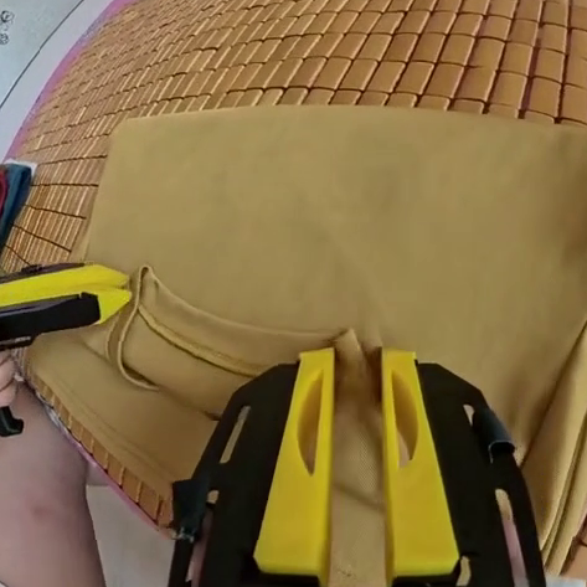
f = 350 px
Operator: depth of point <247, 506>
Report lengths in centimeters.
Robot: Estimated at 6.4 cm.
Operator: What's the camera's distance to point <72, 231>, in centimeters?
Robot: I'd estimate 35.4 cm.
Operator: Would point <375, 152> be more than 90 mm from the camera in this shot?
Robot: yes
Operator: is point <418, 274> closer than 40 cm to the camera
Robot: yes
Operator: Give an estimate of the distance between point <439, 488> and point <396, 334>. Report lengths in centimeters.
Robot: Estimated: 9.9 cm.
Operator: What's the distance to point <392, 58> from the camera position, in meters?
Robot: About 0.227 m from the camera.
